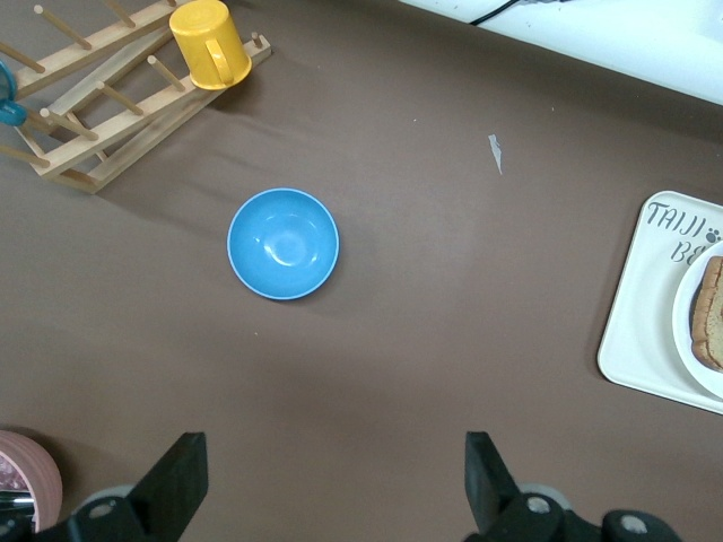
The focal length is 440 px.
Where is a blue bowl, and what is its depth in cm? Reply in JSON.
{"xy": [282, 232], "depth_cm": 56.4}
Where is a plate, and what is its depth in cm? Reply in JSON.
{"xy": [681, 315], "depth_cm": 58.0}
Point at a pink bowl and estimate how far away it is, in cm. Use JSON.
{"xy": [28, 457], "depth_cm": 53.1}
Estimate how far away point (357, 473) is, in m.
0.58
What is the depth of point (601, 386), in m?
0.58
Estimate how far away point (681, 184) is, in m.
0.58
